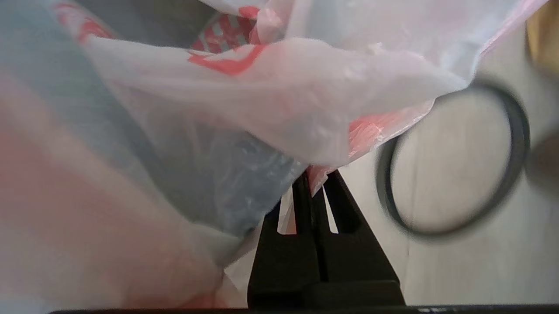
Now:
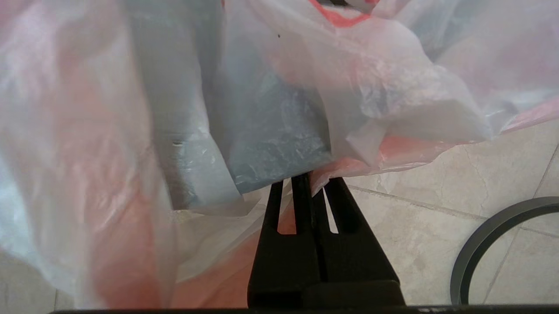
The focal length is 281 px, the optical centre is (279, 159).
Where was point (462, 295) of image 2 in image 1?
[388, 198]
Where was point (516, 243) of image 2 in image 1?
[421, 133]
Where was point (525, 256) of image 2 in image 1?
[432, 142]
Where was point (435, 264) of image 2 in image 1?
[356, 180]
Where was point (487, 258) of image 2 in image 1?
[400, 157]
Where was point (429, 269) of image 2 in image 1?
[352, 187]
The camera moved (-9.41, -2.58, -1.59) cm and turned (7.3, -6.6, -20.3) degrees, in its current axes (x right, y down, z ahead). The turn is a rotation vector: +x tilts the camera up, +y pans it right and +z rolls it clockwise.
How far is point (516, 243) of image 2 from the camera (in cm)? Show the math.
In image 1: (421, 133)
Lens distortion: too large to triangulate
Estimated depth ≈ 38.2 cm
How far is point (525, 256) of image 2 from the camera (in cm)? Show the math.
In image 1: (432, 142)
Lens distortion: too large to triangulate
Estimated depth ≈ 38.7 cm
